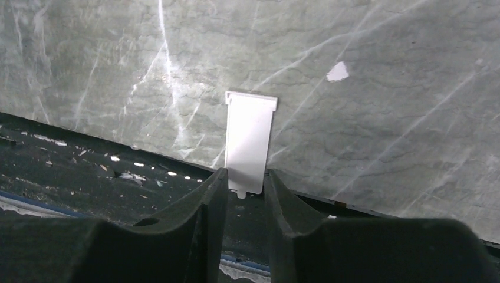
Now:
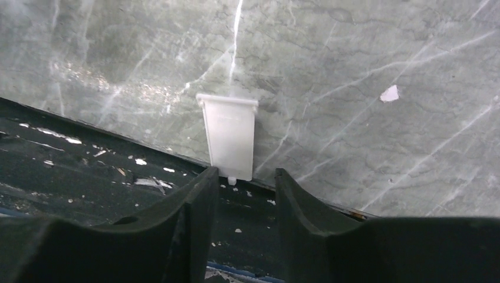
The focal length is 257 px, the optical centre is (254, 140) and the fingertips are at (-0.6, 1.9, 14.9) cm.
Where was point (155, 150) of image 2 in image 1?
[126, 147]
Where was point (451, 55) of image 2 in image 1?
[406, 17]
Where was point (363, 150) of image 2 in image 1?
[319, 136]
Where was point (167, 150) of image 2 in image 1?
[133, 147]
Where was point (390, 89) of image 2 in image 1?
[336, 67]
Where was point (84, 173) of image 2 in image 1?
[76, 170]
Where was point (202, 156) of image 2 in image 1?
[163, 150]
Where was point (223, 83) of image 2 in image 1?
[164, 81]
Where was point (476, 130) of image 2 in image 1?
[458, 104]
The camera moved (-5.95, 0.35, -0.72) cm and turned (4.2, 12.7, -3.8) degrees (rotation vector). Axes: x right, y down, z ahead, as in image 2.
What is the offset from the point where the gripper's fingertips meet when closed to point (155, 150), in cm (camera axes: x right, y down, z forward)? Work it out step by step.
Match in image 1: (126, 147)
Lens distortion: small
Without the rotation = (126, 147) rotated by (-4.2, -12.7, 3.8) degrees = (43, 157)
Parallax in x = 43 - 155 = -112 px
Pixels from centre = 43 - 254 = -211 px
Depth = (focal length × move right - pixels from centre × move ahead) / parallax = (257 × (-5.95) - (-211) × (-0.72)) / (-112) = (-1529.15 - 151.92) / (-112) = -1681.07 / (-112) = 15.0 cm
Right of the camera = (x - centre x) × depth / focal length = (155 - 254) × 15.0 / 257 = -5.8 cm
Down from the camera = (y - centre y) × depth / focal length = (150 - 140) × 15.0 / 257 = 0.6 cm
From the fingertips = (right, down, depth) - fingertips = (-5.8, 0.6, 15.0) - (-0.6, 1.9, 14.9) = (-5.2, -1.3, 0.1) cm
Between the fingers? no
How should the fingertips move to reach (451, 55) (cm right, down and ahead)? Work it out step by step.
Match in image 1: (406, 17)
Lens distortion: small
Without the rotation = (406, 17) rotated by (-4.2, -12.7, 3.8) degrees = (340, 57)
Parallax in x = 340 - 451 = -111 px
Pixels from centre = 340 - 254 = 86 px
Depth = (focal length × move right - pixels from centre × move ahead) / parallax = (257 × (-5.95) - 86 × (-0.72)) / (-111) = (-1529.15 - (-61.92)) / (-111) = -1467.23 / (-111) = 13.2 cm
Right of the camera ≈ 10.3 cm
Down from the camera ≈ -4.4 cm
From the fingertips = (right, down, depth) - fingertips = (10.3, -4.4, 13.2) - (-0.6, 1.9, 14.9) = (10.9, -6.3, -1.7) cm
Between the fingers? no
